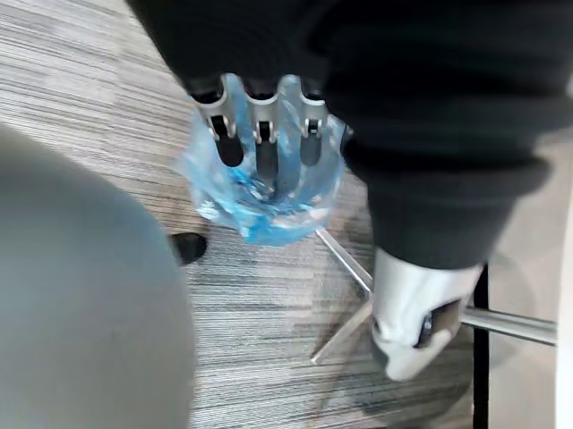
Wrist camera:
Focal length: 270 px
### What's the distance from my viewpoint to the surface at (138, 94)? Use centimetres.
54.2

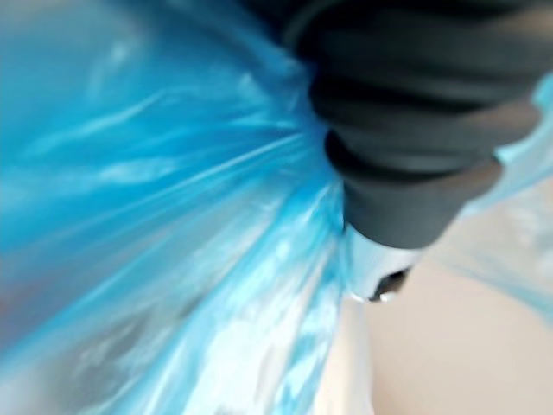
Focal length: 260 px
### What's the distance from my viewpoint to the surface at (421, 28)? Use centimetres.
8.6

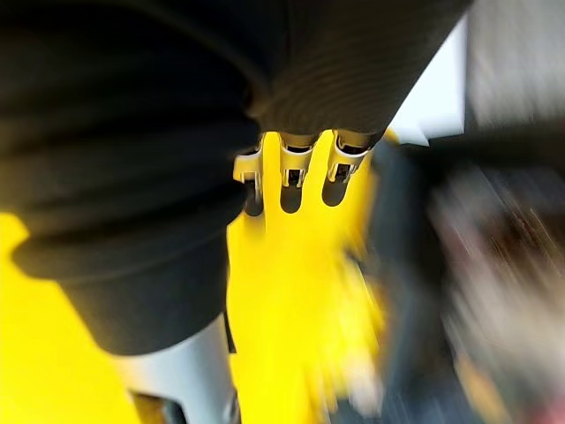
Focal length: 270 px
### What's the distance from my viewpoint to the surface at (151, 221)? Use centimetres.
5.3

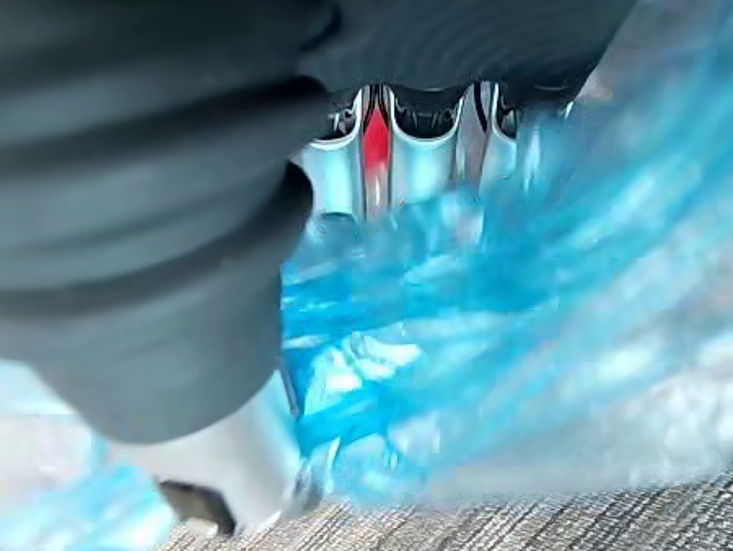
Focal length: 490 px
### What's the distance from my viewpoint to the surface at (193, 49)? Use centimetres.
5.0

